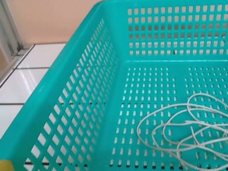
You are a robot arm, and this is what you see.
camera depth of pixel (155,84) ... 0.332 m
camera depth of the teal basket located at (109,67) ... 0.330 m
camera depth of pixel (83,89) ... 0.236 m
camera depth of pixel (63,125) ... 0.189 m
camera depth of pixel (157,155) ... 0.232 m
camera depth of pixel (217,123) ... 0.257 m
